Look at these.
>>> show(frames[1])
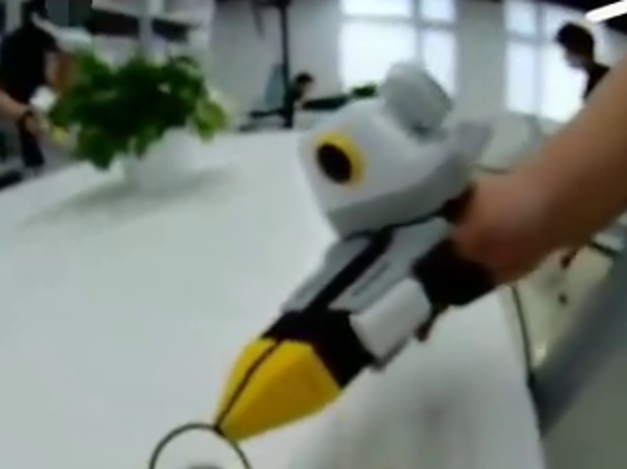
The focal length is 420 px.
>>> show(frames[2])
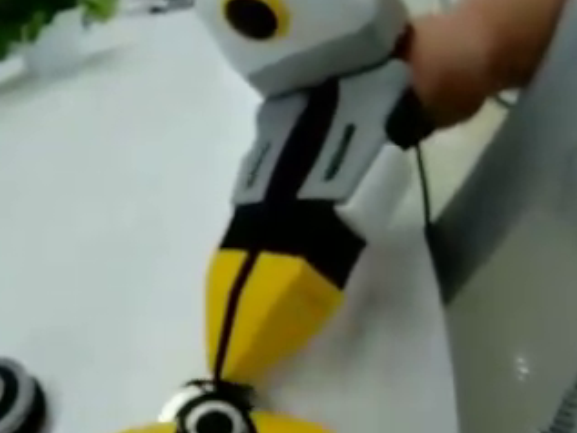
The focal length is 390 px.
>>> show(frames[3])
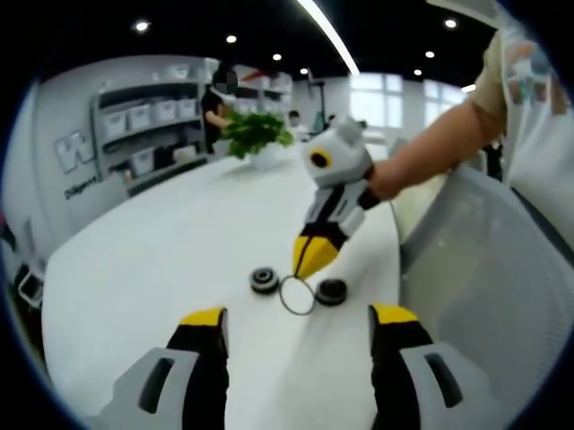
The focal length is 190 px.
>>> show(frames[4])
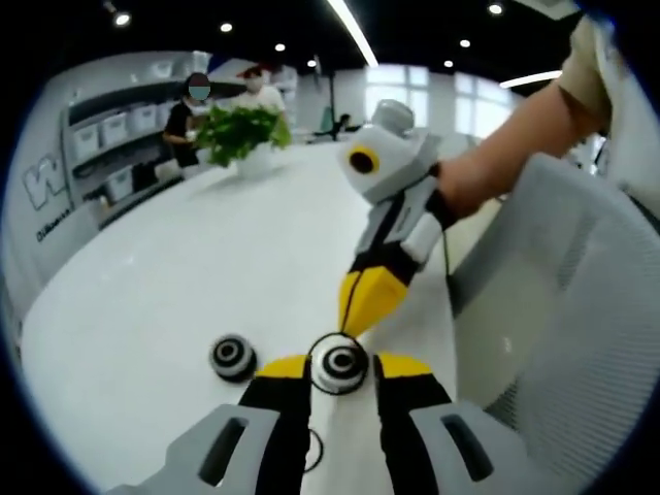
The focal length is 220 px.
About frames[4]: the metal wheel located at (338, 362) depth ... 6.0 inches
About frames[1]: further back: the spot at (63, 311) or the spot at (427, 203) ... the spot at (63, 311)
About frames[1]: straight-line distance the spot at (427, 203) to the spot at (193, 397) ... 7.5 inches
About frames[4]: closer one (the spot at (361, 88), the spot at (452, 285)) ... the spot at (452, 285)
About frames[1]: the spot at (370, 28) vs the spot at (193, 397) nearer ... the spot at (193, 397)
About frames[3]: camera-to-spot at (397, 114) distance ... 147.2 inches
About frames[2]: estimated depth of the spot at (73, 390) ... 5.3 inches
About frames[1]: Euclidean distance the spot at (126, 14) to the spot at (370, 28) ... 113.8 inches
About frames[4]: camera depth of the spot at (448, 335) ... 7.2 inches
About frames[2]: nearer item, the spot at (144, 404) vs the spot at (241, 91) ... the spot at (144, 404)
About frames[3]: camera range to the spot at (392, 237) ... 13.6 inches
